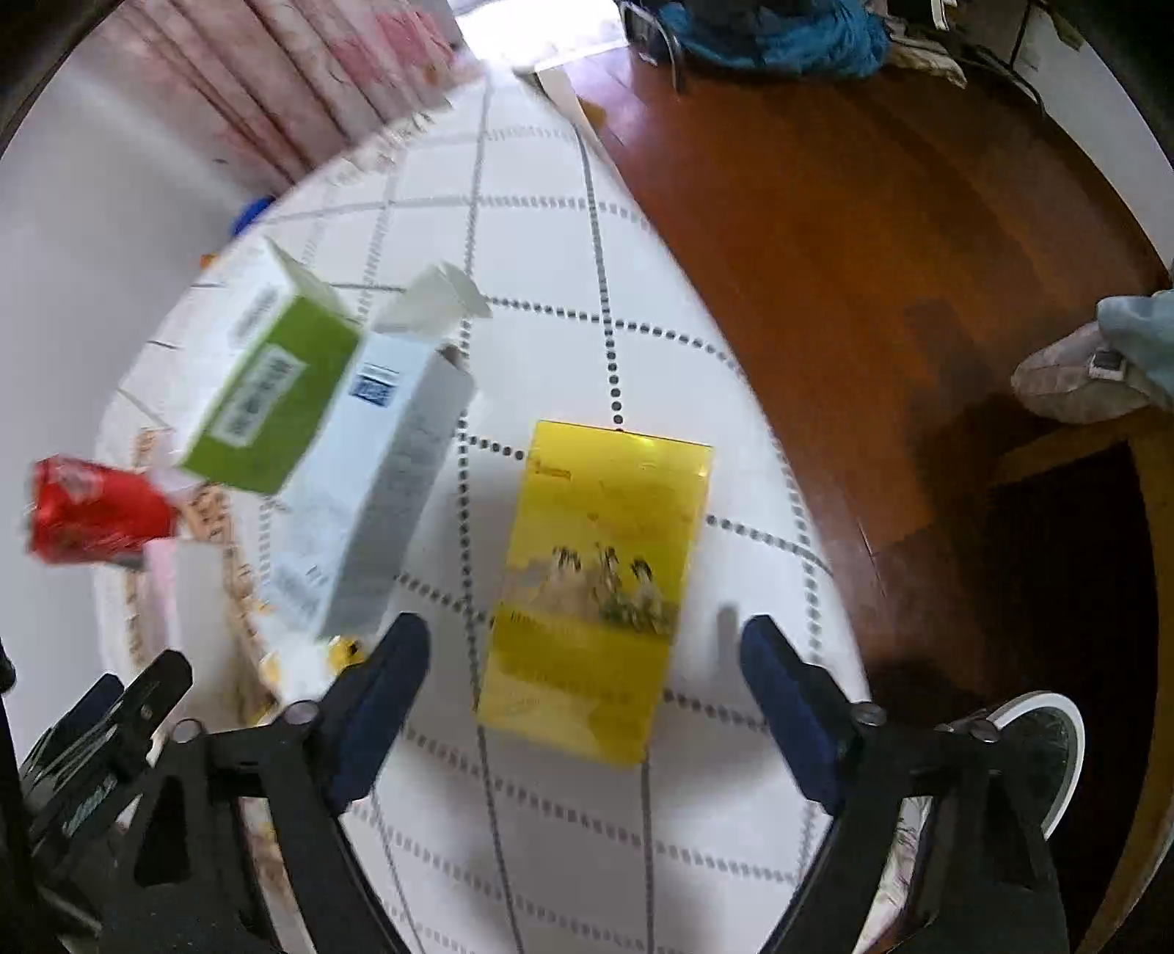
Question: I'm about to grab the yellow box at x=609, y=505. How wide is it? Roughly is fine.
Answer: Roughly 5cm.

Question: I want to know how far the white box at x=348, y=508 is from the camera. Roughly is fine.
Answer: I'd say 13cm.

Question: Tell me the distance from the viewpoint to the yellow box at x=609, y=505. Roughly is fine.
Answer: It's 13cm away.

